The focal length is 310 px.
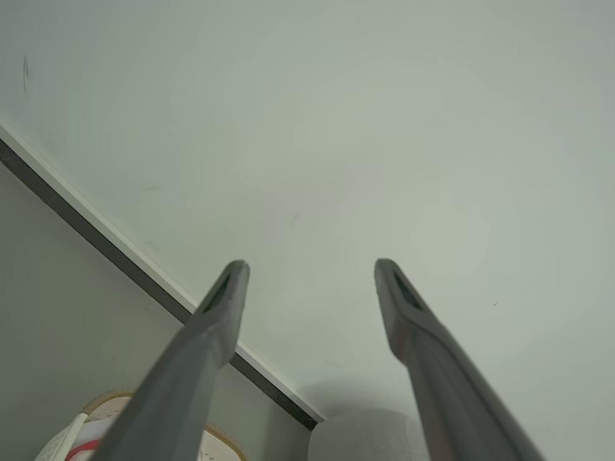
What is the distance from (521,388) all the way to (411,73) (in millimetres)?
803

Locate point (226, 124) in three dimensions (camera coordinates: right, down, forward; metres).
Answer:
(-0.134, -0.175, 0.523)

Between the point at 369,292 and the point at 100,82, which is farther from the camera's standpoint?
the point at 369,292

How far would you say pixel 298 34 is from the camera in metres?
0.464

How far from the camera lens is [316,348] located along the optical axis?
2.435ft

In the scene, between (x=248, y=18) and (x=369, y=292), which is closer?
(x=248, y=18)

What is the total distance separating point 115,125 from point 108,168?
3.28 inches

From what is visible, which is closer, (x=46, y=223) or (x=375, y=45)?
(x=375, y=45)

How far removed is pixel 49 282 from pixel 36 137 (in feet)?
0.853

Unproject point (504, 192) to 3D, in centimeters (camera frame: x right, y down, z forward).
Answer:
(35.0, -6.8, 55.6)

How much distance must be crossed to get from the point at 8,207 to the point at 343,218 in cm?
59.9

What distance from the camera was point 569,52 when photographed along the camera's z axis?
0.458 metres

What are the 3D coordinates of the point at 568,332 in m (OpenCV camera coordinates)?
(0.593, 0.232, 0.685)

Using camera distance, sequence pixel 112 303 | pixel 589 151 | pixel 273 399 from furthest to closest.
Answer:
pixel 273 399
pixel 112 303
pixel 589 151

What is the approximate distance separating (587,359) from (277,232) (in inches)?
31.62

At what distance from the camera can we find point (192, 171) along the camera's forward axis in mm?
560

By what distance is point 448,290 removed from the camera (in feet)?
2.135

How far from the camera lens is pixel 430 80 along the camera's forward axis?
1.591 ft

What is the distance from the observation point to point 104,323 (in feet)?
1.851

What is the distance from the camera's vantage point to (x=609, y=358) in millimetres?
712

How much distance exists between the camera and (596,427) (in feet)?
2.733

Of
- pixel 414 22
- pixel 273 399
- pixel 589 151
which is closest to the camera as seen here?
pixel 414 22

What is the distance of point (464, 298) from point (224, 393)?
57.7 centimetres
